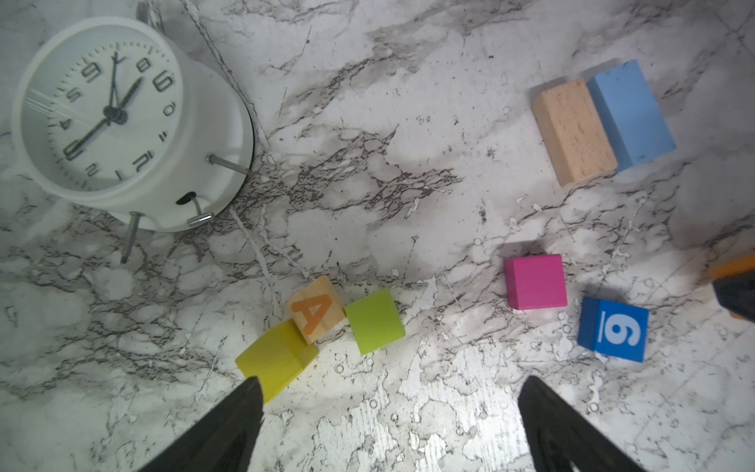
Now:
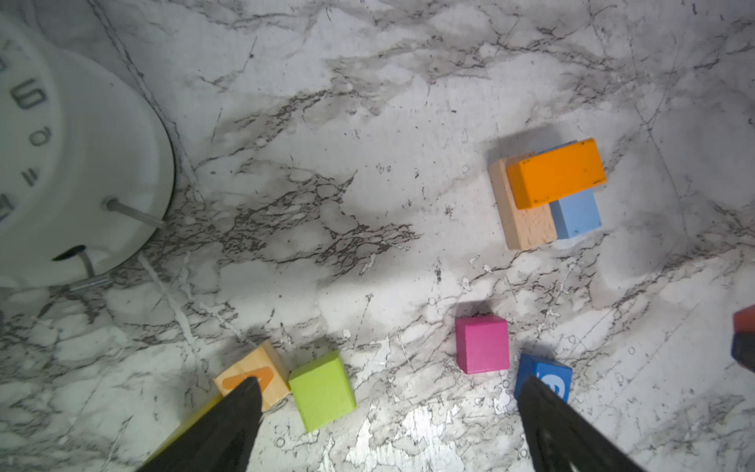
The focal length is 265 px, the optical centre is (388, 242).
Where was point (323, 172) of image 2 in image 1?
[369, 128]
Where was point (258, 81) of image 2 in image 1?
[313, 60]
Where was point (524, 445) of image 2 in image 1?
[592, 399]
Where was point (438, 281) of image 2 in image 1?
[483, 222]
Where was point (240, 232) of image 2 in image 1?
[303, 186]
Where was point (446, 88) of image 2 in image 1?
[481, 36]
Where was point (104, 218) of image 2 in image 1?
[207, 171]
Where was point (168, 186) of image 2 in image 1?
[249, 152]
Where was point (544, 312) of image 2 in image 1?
[609, 252]
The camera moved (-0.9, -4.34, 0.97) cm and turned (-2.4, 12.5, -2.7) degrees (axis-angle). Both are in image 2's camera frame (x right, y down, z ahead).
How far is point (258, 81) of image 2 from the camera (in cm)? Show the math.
Same point in image 1: (313, 60)
Lens distortion: small, but non-square pixels can throw off triangulation
Estimated depth ≈ 16.5 cm
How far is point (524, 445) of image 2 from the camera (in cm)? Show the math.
Same point in image 1: (592, 399)
Lens distortion: small, but non-square pixels can throw off triangulation
Estimated depth ≈ 18.6 cm
